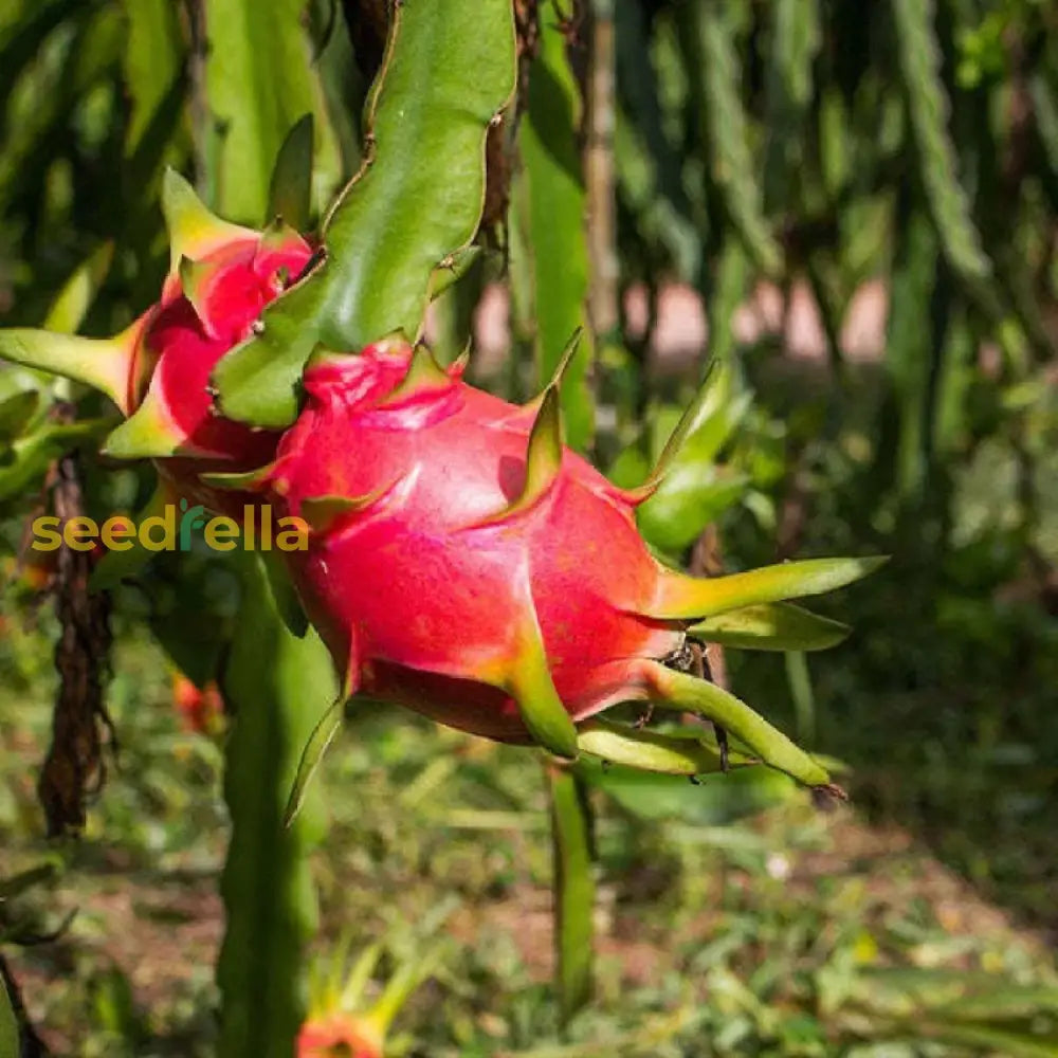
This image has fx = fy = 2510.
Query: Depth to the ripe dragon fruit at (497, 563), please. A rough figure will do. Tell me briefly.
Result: Close to 62 cm.
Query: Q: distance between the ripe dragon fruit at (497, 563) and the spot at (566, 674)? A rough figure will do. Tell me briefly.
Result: Around 3 cm, point to point.
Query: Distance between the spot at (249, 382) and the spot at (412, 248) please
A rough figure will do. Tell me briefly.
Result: Roughly 7 cm.
